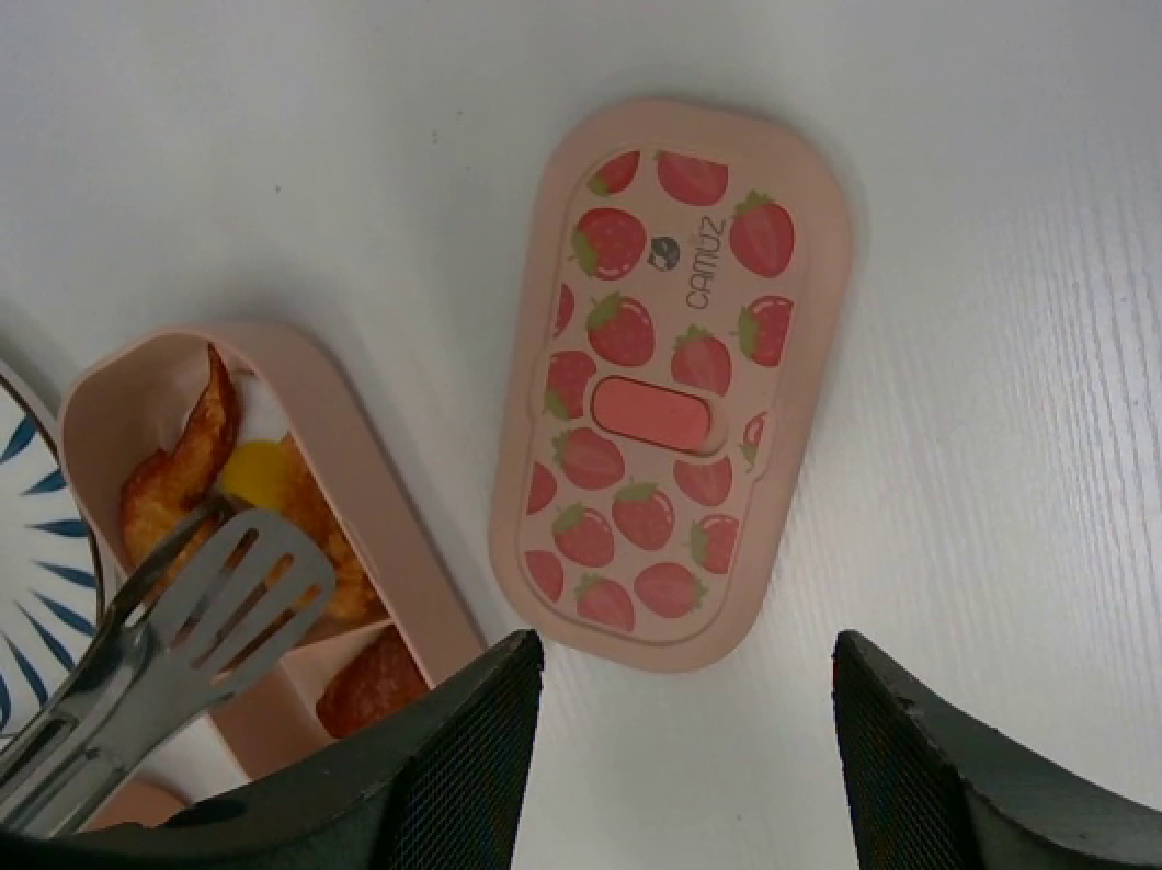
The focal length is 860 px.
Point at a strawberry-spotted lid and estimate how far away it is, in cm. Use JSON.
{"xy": [685, 285], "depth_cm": 27.1}
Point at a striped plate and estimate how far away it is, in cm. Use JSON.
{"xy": [51, 577], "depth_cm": 36.9}
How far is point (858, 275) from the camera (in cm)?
26.5
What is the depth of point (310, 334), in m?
0.314
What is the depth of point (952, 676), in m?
0.298
